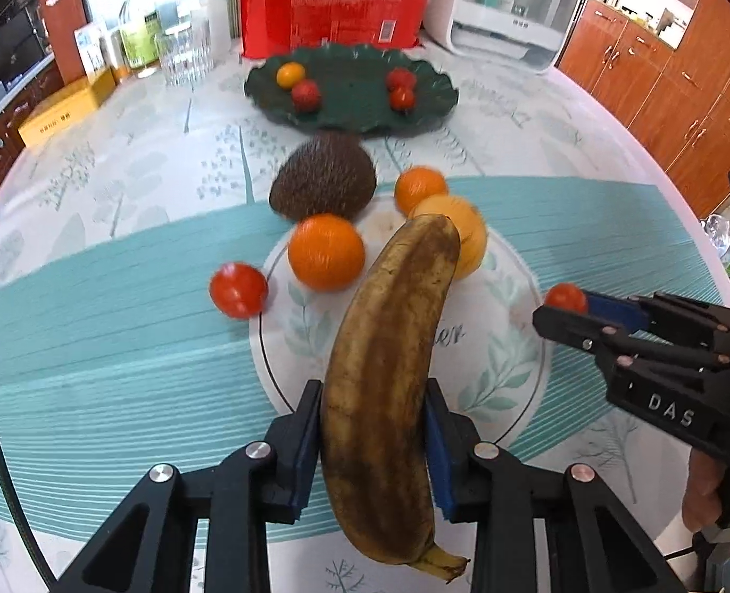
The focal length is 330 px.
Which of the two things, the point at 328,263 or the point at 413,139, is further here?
the point at 413,139

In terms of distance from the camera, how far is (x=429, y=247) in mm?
121

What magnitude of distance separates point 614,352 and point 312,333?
0.160 meters

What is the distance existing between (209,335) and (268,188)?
0.127 m

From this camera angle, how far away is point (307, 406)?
0.325 feet

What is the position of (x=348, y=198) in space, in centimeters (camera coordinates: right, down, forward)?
(-1.0, -6.1, 19.7)

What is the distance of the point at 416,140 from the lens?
0.292m

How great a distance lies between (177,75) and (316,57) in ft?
0.666

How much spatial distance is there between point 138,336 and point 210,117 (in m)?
0.253

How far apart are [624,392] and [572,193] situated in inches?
11.08

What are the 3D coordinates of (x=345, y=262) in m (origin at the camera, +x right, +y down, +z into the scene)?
(-0.011, -0.019, 0.182)

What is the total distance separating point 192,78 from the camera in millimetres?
344

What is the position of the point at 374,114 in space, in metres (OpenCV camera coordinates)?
(0.009, -0.189, 0.301)

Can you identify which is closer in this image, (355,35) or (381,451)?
(381,451)

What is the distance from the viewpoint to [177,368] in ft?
0.562

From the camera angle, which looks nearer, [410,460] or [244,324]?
[410,460]

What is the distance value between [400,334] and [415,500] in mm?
56

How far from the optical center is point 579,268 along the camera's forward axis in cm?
23.9

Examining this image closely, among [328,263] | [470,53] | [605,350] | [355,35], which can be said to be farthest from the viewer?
[470,53]

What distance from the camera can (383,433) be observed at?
0.094 meters

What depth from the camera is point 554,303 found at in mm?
160

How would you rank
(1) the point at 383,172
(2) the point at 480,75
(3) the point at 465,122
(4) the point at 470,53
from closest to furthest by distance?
1. (1) the point at 383,172
2. (3) the point at 465,122
3. (2) the point at 480,75
4. (4) the point at 470,53

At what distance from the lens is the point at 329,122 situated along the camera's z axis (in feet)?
0.859
